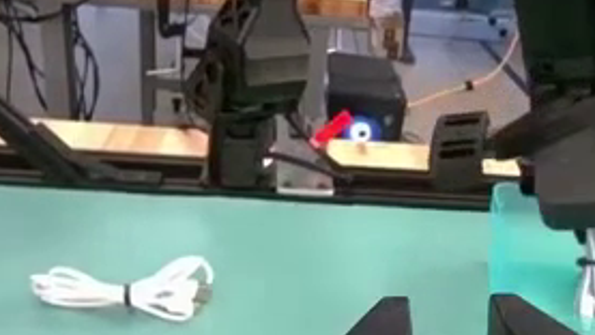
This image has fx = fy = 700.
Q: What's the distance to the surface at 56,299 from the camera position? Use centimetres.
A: 46.6
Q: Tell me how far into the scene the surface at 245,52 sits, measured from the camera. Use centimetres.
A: 54.1
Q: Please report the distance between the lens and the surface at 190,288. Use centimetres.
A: 47.3
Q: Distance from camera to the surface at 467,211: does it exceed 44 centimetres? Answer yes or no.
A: Yes.
